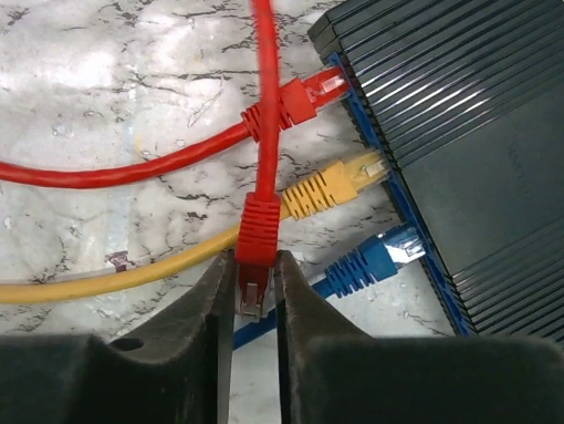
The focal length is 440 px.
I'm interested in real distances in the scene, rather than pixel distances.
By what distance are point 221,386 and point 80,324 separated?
0.085 m

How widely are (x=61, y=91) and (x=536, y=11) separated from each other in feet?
0.487

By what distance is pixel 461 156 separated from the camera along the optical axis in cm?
13.0

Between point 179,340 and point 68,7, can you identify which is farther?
point 68,7

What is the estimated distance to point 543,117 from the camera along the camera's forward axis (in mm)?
130

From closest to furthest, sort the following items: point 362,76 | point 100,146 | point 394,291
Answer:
point 362,76 → point 100,146 → point 394,291

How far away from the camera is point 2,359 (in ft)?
0.108

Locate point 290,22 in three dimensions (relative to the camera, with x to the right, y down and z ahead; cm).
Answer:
(0.3, -6.3, 14.3)

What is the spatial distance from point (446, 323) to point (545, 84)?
0.092 metres

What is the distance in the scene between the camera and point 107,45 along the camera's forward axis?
0.139 metres

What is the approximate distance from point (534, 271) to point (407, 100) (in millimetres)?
70

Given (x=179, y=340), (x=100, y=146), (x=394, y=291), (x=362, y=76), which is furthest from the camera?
(x=394, y=291)

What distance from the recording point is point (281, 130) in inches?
5.87

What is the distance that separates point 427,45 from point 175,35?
0.260ft

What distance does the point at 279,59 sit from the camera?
0.475 ft

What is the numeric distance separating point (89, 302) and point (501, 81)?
153 mm

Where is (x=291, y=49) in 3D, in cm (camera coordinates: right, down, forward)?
(0.3, -5.5, 14.5)

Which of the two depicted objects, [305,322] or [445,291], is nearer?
[305,322]

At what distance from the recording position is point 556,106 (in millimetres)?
130

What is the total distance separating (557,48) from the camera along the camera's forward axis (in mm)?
127

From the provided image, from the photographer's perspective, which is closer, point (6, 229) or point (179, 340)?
point (179, 340)

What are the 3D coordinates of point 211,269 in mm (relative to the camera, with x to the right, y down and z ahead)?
(-20, 16, 125)

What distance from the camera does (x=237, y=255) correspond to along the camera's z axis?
0.136 m
